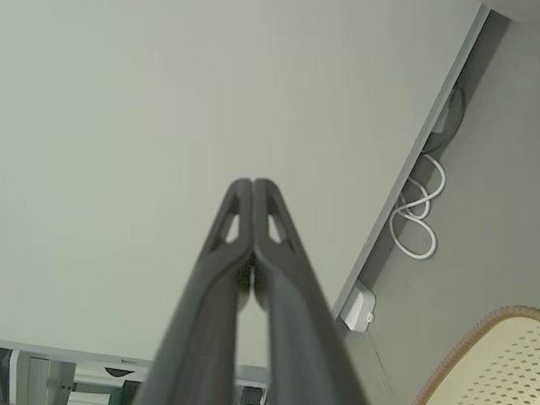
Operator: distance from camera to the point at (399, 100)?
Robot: 69.7cm
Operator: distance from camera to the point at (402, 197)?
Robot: 87.9cm
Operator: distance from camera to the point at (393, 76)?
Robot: 67.5cm
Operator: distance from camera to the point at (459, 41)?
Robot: 66.0cm
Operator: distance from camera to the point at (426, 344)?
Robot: 74.7cm
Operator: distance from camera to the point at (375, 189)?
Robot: 78.5cm
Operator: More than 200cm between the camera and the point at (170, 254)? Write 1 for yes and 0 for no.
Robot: 0
